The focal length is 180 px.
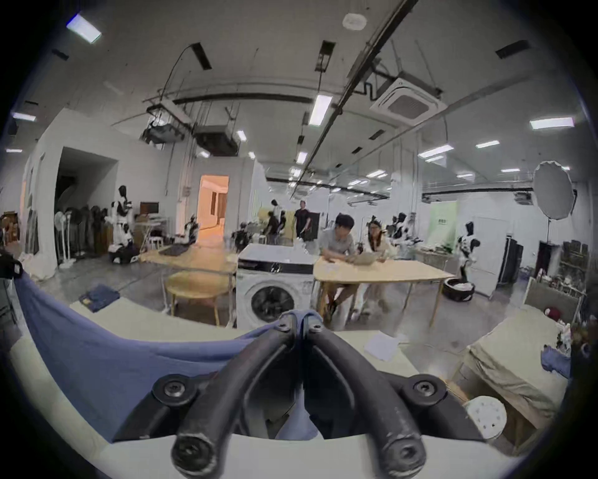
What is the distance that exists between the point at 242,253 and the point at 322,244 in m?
1.075

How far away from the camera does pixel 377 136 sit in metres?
6.504

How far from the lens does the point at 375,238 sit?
2142mm

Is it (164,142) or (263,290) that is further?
(164,142)

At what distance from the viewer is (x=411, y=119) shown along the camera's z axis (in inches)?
93.27

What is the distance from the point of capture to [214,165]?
5578 mm

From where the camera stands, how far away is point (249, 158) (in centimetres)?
574.3

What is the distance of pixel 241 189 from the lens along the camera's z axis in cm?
583.5

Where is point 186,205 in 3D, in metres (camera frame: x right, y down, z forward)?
(-4.030, -1.203, 5.456)

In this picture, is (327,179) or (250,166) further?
(327,179)

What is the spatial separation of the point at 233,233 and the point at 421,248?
4.383 m

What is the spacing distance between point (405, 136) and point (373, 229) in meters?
5.848

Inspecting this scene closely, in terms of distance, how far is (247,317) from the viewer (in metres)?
1.310

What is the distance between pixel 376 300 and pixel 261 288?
161.6cm

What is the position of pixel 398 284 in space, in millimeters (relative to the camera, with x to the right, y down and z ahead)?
(2195, 983, 3439)

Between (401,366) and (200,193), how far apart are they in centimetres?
691.5

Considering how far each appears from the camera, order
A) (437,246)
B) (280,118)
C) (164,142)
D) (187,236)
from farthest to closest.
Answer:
(280,118), (164,142), (437,246), (187,236)

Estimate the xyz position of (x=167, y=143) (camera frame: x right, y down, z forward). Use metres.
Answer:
(-4.512, -3.307, 4.394)

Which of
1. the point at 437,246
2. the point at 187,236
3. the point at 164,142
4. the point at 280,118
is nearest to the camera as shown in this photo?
the point at 187,236

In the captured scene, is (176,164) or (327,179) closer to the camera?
(176,164)

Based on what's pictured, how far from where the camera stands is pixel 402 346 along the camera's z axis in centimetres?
144.9

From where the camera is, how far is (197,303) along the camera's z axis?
77.12 inches

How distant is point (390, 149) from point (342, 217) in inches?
244.07
